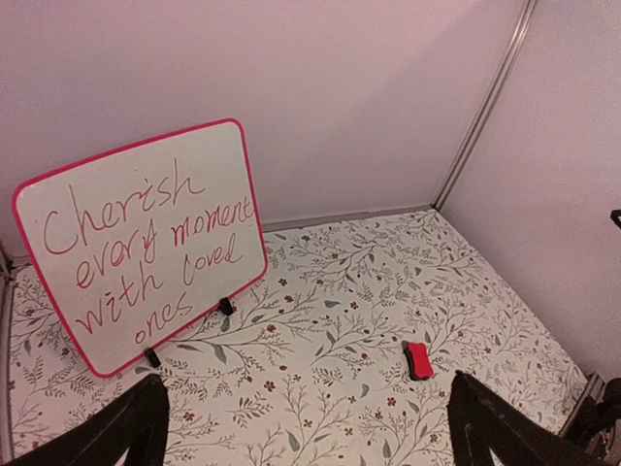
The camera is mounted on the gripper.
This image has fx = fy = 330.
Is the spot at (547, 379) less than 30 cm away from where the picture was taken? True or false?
False.
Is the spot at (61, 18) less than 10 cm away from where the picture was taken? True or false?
False.
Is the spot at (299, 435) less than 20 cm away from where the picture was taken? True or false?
False.
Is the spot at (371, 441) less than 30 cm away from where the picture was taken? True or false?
False.
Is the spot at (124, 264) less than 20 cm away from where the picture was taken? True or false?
False.
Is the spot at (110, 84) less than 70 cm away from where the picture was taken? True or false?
True.
